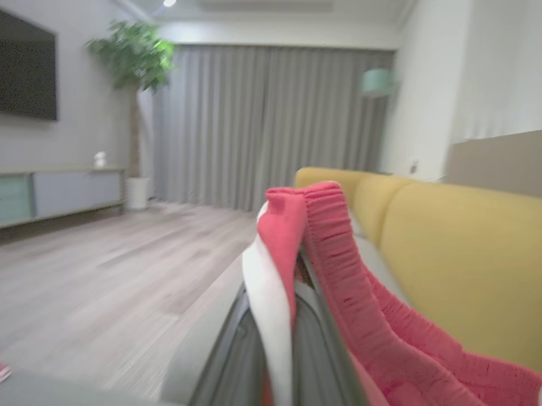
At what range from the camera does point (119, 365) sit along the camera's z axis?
2.877 feet

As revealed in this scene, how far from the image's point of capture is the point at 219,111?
3.633m

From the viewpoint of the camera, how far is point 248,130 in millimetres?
3599

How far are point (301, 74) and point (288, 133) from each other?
69.1cm

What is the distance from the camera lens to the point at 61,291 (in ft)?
4.293

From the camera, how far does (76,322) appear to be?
1080 millimetres

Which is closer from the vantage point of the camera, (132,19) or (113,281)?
(113,281)

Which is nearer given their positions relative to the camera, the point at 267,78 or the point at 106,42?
the point at 106,42

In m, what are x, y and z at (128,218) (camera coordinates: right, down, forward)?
(-1.419, 0.157, 2.793)

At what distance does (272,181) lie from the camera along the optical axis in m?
3.584

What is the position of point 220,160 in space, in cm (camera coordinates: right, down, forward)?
(-65.7, -55.0, 370.7)

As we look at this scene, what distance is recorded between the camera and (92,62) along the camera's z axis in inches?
108.37

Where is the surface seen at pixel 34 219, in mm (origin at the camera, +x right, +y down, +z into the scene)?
(-1676, 113, 1968)

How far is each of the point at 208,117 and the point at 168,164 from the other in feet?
2.753

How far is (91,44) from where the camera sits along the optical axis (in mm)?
2681

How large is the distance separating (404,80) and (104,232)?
295.3cm

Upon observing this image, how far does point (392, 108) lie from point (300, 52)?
1.269 meters

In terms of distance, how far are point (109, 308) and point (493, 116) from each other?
206.2 centimetres

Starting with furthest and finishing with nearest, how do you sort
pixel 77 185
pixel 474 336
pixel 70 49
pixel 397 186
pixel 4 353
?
pixel 70 49
pixel 77 185
pixel 397 186
pixel 4 353
pixel 474 336

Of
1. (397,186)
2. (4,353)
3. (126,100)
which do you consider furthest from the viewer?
(126,100)

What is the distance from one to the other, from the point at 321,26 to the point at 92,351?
11.853 ft

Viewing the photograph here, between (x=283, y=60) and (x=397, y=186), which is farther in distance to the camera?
(x=283, y=60)

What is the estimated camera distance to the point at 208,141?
370.5 cm
